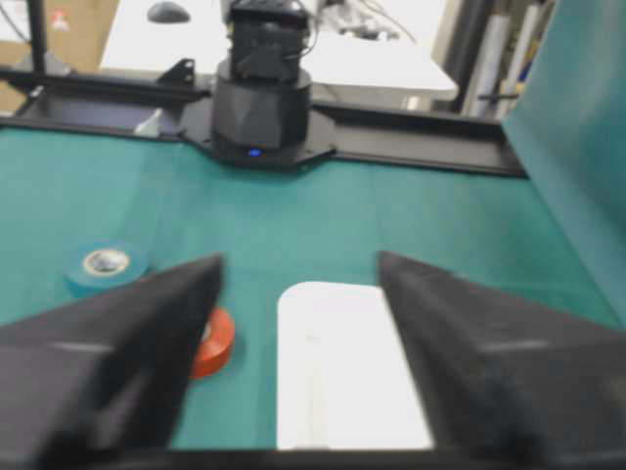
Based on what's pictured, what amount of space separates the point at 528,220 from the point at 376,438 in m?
0.734

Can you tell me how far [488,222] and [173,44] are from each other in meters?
0.966

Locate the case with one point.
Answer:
(342, 372)

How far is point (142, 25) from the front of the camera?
1545 mm

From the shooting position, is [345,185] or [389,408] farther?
[345,185]

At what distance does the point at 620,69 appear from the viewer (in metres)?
0.734

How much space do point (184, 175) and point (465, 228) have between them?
0.333 meters

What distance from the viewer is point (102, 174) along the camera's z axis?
72.8 cm

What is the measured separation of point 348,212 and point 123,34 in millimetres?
991

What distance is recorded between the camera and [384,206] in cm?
74.9

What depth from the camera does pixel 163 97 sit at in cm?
95.5

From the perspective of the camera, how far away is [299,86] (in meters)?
0.799

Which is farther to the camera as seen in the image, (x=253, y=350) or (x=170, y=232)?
(x=170, y=232)

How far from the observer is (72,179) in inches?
28.00

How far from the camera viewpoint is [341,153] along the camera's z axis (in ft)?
2.778

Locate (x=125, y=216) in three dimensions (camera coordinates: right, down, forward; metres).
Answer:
(-0.191, -0.029, 0.664)

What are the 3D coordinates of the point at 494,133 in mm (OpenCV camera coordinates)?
(290, -173, 990)

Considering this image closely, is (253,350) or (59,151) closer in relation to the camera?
(253,350)
